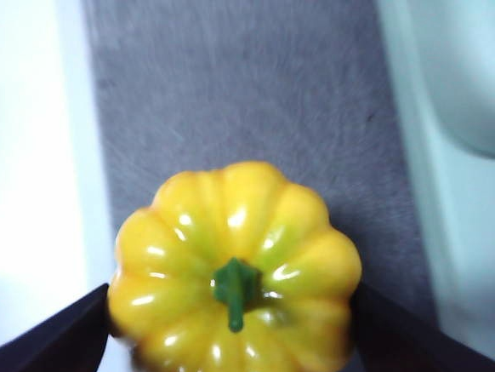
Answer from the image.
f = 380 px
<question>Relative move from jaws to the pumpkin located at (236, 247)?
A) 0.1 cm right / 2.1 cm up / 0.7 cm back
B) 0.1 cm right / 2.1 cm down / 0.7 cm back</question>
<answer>A) 0.1 cm right / 2.1 cm up / 0.7 cm back</answer>
